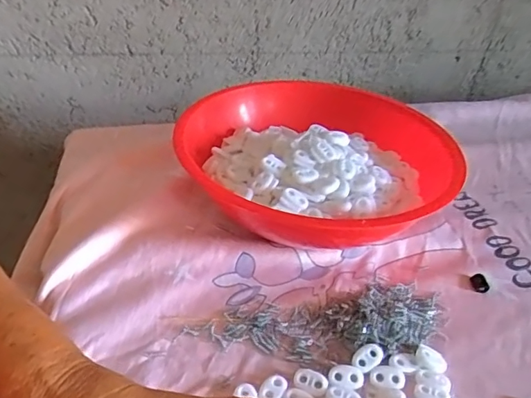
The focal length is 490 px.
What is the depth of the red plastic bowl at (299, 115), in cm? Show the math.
Endpoints: (175, 152), (467, 169)
True size ≈ 27.8 cm
Size in the image = sqrt((467 - 175)^2 + (169 - 152)^2) = 292 px
Distance from the camera = focal length * true size / size in the image = 490 * 27.8 / 292 = 46.7 cm
